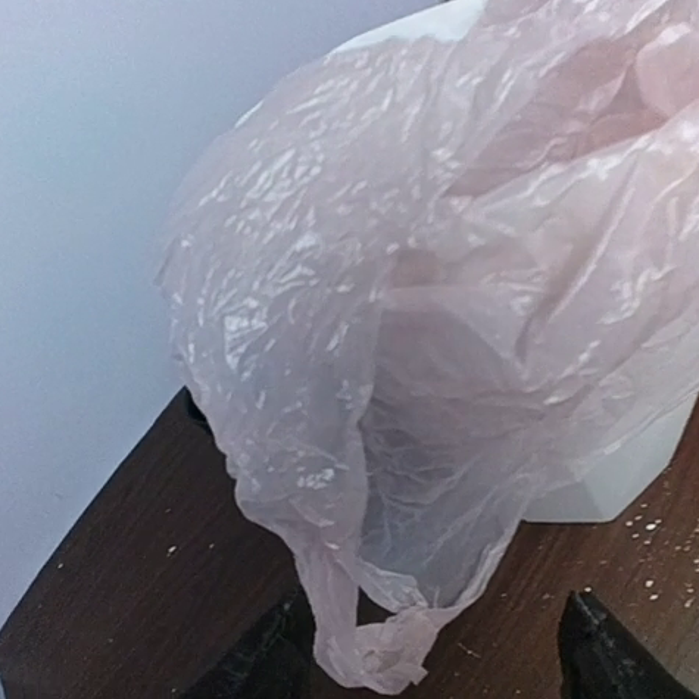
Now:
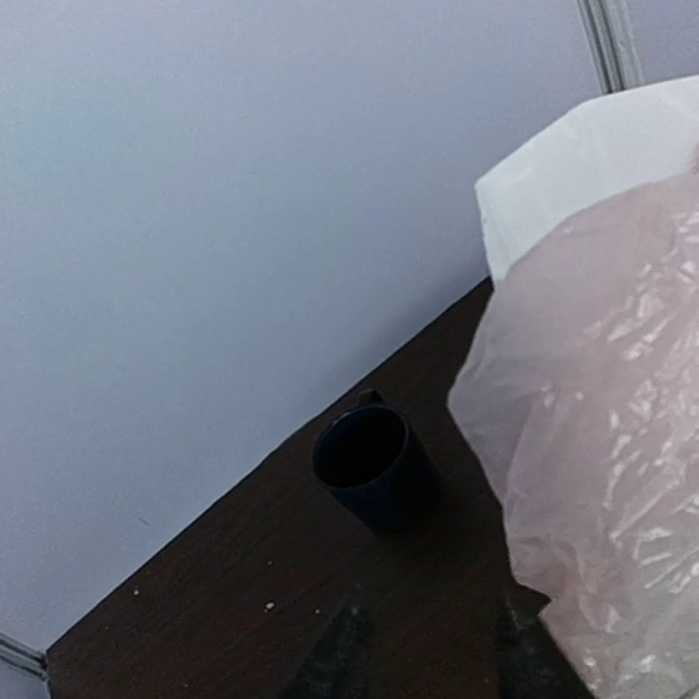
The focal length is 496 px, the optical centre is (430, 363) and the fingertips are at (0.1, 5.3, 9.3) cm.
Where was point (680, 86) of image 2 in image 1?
[466, 0]
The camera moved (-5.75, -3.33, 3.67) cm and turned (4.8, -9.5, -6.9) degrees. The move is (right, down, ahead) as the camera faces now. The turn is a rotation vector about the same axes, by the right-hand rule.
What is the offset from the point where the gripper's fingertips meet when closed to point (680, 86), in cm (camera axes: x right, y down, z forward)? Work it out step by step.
In image 1: (466, 0)
Lens distortion: too large to triangulate
Estimated depth ≈ 19.9 cm
Right of the camera ≈ 12.5 cm
Down from the camera ≈ -13.8 cm
Offset = (right, down, depth) - fingertips = (12.5, -13.8, 19.9) - (0.1, 5.3, 9.3) = (12.4, -19.1, 10.6) cm
Between the fingers? no
